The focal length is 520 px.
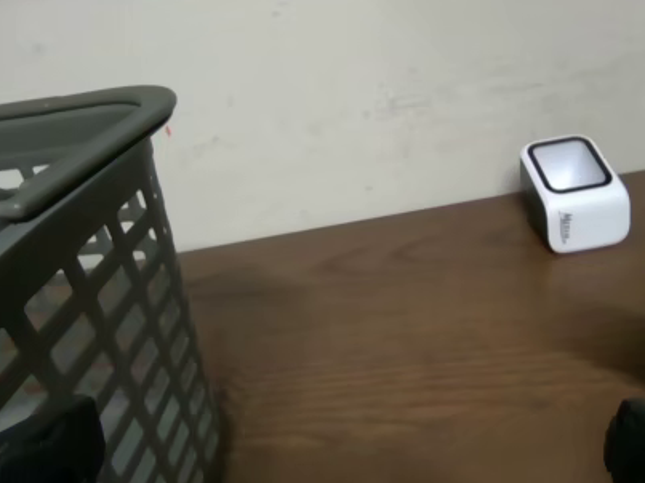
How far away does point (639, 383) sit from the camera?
1.274 feet

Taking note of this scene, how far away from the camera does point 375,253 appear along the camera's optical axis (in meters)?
0.625

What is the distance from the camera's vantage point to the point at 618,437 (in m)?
0.091

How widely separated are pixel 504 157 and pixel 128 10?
1.567ft

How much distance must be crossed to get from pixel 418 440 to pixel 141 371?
8.54 inches

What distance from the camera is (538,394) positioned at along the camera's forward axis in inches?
15.76

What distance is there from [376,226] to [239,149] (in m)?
0.200

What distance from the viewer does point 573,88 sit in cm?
61.4

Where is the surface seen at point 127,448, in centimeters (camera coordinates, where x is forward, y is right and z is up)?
(26.2, -9.7, -10.3)

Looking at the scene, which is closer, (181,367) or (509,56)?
(181,367)

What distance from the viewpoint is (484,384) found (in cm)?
42.1

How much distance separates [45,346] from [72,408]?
13.9cm

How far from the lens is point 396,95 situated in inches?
24.46

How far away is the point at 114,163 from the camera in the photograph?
0.239 m

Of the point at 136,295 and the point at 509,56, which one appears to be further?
the point at 509,56

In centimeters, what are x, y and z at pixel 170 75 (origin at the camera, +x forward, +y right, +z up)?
(61.5, -17.6, 19.3)

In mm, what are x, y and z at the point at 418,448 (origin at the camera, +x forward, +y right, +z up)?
(383, 72, -154)

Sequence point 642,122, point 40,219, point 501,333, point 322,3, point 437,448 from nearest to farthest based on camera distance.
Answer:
point 40,219 → point 437,448 → point 501,333 → point 322,3 → point 642,122

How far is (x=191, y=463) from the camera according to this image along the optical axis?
1.078 feet

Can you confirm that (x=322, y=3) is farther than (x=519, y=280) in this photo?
Yes

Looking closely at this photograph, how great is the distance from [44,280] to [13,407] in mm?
47

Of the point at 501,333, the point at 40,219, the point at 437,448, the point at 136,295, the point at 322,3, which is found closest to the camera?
the point at 40,219
